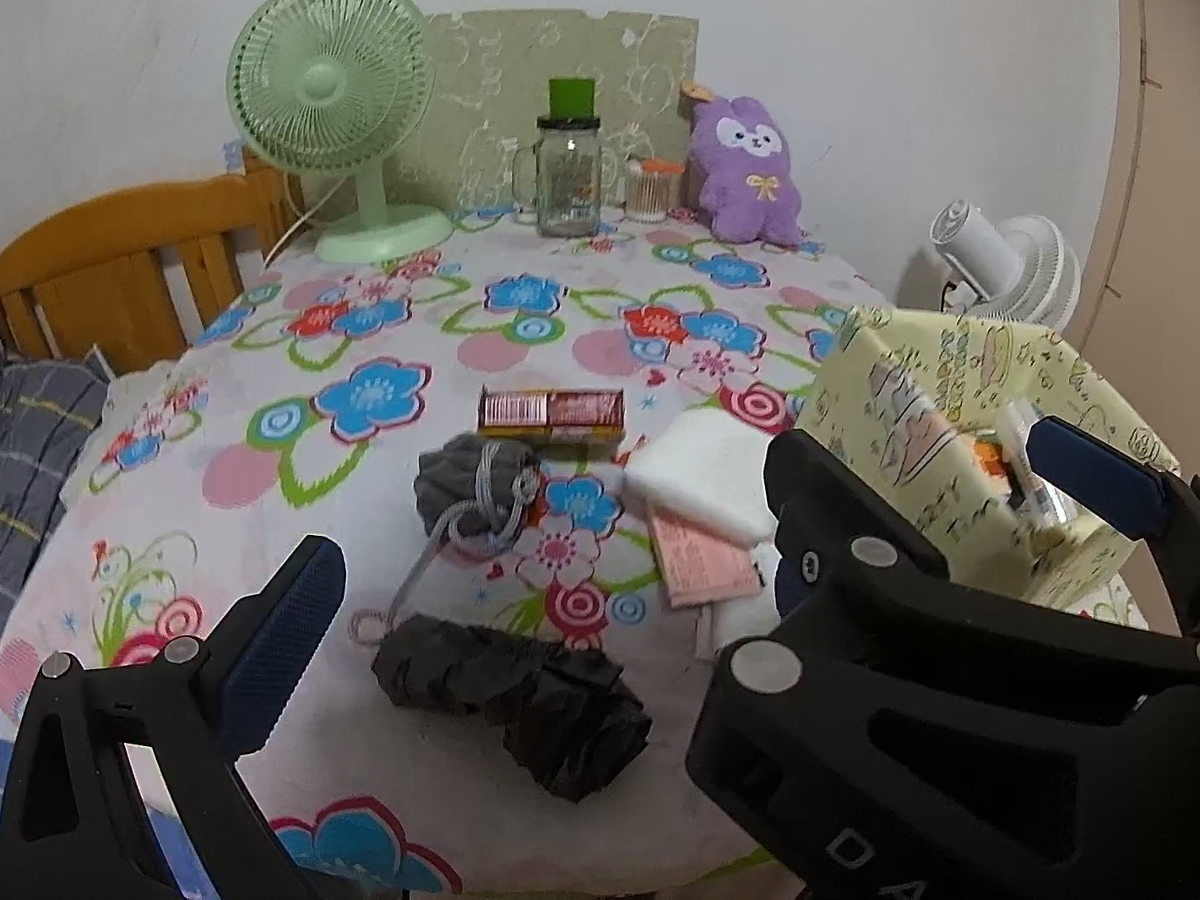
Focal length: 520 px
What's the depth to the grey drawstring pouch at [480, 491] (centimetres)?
about 23.1 cm
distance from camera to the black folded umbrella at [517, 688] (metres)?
about 0.151 m
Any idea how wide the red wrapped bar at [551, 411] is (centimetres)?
about 2.6 cm
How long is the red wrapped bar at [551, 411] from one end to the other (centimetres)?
about 7.2 cm
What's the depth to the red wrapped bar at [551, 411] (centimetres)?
about 25.5 cm
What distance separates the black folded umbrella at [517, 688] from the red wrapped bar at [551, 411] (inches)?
about 5.4 in
